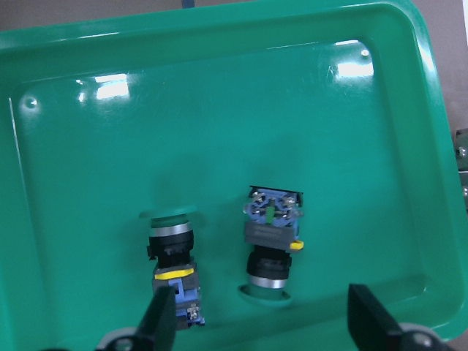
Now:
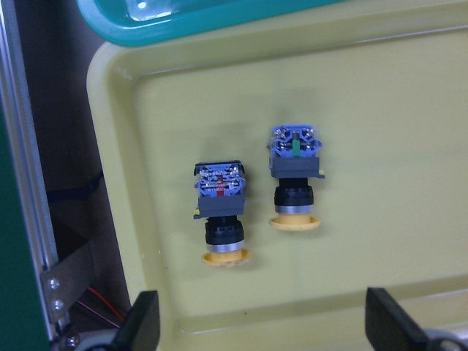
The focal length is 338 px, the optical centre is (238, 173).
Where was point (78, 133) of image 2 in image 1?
out of view
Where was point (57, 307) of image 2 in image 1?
out of view
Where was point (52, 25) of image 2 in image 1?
out of view
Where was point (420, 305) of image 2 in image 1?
out of view
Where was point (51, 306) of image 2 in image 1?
out of view
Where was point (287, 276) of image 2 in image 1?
out of view
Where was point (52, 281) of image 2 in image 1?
out of view
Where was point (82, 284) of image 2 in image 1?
out of view
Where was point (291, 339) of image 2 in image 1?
out of view
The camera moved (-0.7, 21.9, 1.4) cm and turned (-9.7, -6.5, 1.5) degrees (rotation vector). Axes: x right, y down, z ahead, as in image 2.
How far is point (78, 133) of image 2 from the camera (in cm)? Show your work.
Same point in image 1: out of view, so can't triangulate
Depth: about 26.6 cm
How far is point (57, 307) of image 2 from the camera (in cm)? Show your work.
Same point in image 1: out of view, so can't triangulate
Depth: about 21.6 cm
